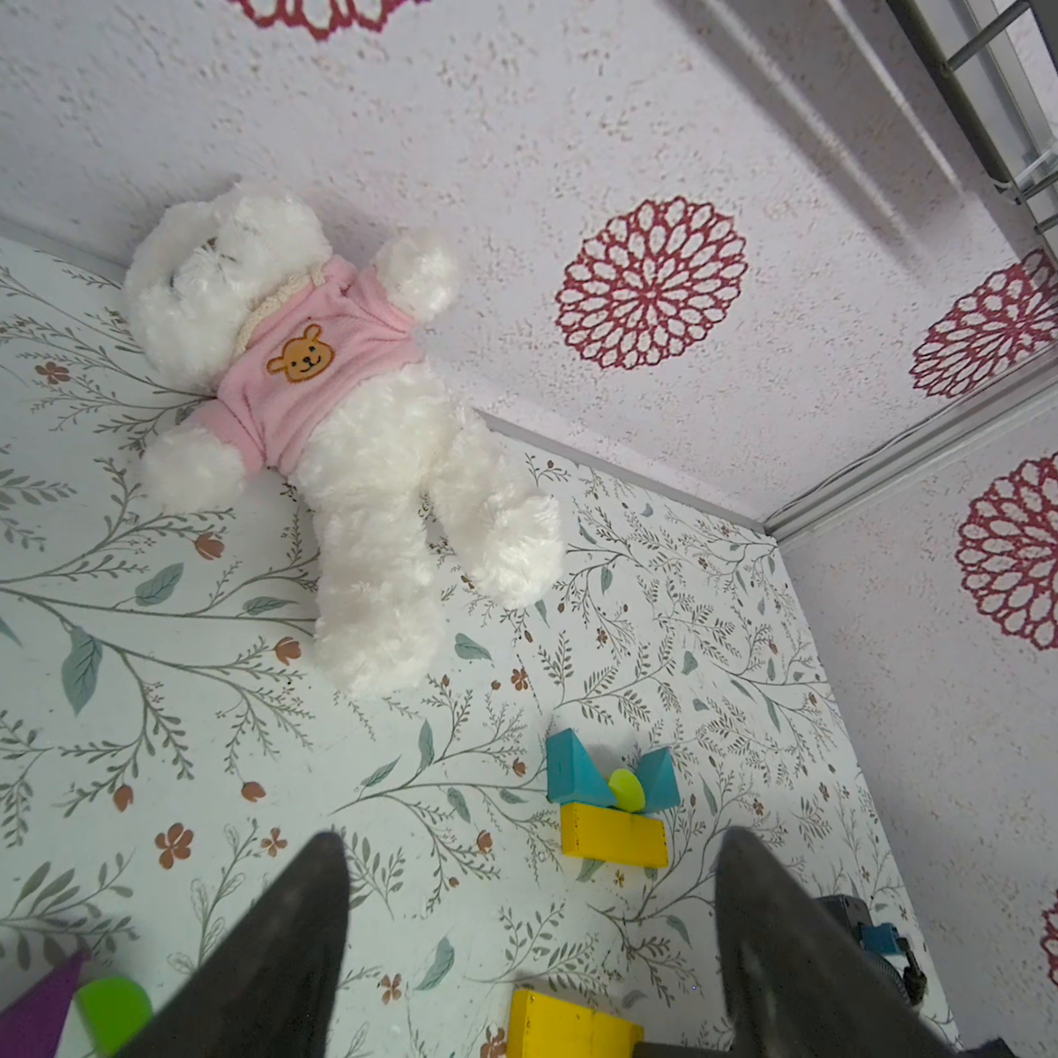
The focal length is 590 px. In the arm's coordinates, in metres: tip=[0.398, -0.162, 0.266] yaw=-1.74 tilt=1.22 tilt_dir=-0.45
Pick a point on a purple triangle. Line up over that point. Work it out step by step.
Purple triangle: at (32, 1011)
Where the gripper would land: (186, 957)
Offset right in the picture ≈ -0.050 m
Offset up in the picture ≈ -0.019 m
Picture right, in the arm's axes = (cos(yaw), sin(yaw)) = (cos(-1.74), sin(-1.74)) = (-0.168, -0.986)
Picture up, in the arm's axes = (-sin(yaw), cos(yaw)) = (0.986, -0.168)
Move = offset right × picture right + offset up × picture up = -0.050 × (-0.168, -0.986) + (-0.019) × (0.986, -0.168) = (-0.010, 0.052) m
New position = tip + move = (0.398, -0.162) + (-0.010, 0.052) = (0.388, -0.110) m
Length of the move = √((-0.010)² + 0.052²) = 0.053 m
Already lined up (within 0.02 m)? 0.053 ≥ 0.02, so no
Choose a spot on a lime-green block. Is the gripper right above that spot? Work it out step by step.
Lime-green block: at (115, 1004)
Where the gripper would land: (186, 957)
Offset right in the picture ≈ -0.023 m
Offset up in the picture ≈ -0.016 m
Picture right, in the arm's axes = (cos(yaw), sin(yaw)) = (cos(-1.74), sin(-1.74)) = (-0.168, -0.986)
Picture up, in the arm's axes = (-sin(yaw), cos(yaw)) = (0.986, -0.168)
Move = offset right × picture right + offset up × picture up = -0.023 × (-0.168, -0.986) + (-0.016) × (0.986, -0.168) = (-0.012, 0.025) m
New position = tip + move = (0.398, -0.162) + (-0.012, 0.025) = (0.386, -0.137) m
Length of the move = √((-0.012)² + 0.025²) = 0.028 m
Lined up (within 0.02 m)? 0.028 ≥ 0.02, so no
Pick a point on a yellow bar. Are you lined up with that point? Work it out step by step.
Yellow bar: at (608, 835)
Where the gripper would land: (186, 957)
Offset right in the picture ≈ 0.237 m
Offset up in the picture ≈ 0.072 m
Picture right, in the arm's axes = (cos(yaw), sin(yaw)) = (cos(-1.74), sin(-1.74)) = (-0.168, -0.986)
Picture up, in the arm's axes = (-sin(yaw), cos(yaw)) = (0.986, -0.168)
Move = offset right × picture right + offset up × picture up = 0.237 × (-0.168, -0.986) + 0.072 × (0.986, -0.168) = (0.031, -0.246) m
New position = tip + move = (0.398, -0.162) + (0.031, -0.246) = (0.429, -0.408) m
Length of the move = √(0.031² + (-0.246)²) = 0.248 m
Lined up (within 0.02 m)? 0.248 ≥ 0.02, so no
